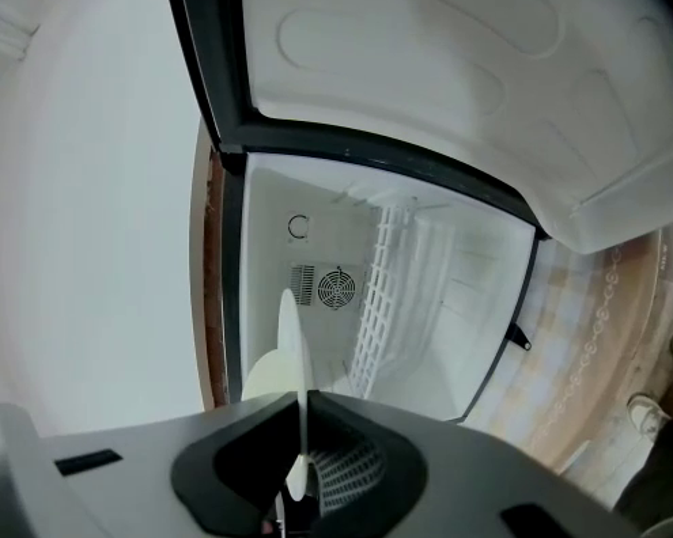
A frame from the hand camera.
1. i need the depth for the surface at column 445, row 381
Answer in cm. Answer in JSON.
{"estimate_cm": 39.2}
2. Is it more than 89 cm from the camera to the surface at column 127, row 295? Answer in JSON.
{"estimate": false}
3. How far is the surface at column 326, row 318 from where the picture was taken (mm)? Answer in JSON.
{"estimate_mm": 452}
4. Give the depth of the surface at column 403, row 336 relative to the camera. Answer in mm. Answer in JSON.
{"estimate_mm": 471}
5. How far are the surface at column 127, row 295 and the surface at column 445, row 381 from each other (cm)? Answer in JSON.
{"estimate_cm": 86.7}
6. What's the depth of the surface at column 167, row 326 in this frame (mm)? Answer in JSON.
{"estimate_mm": 454}
